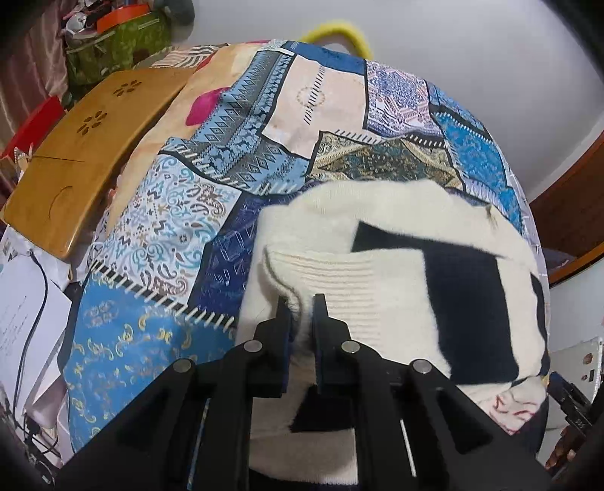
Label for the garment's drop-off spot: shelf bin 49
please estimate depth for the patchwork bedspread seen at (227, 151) 10.2 inches.
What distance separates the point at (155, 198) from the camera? 7.4 inches.
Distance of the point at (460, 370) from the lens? 4.6 inches.
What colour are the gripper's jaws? The gripper's jaws are black.
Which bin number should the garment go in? The garment should go in bin 49.
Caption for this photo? Gripper over a knitted garment
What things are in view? A black gripper, a cream and dark striped knit garment, patchwork fabric, a wooden board with cut-outs, a cable and a yellow curved object are in view.
